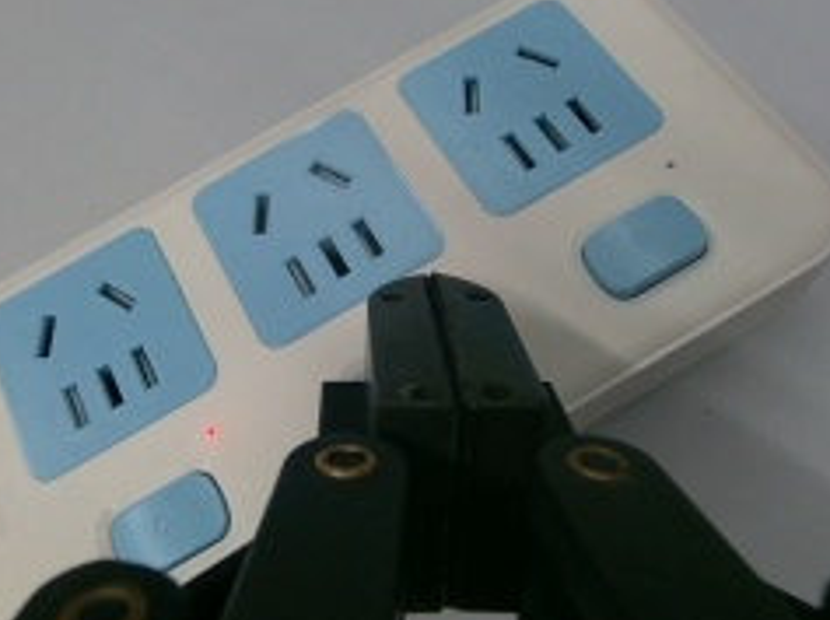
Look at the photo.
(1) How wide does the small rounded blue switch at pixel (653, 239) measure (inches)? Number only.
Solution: 0.5
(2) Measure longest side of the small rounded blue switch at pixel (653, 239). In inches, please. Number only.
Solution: 0.7
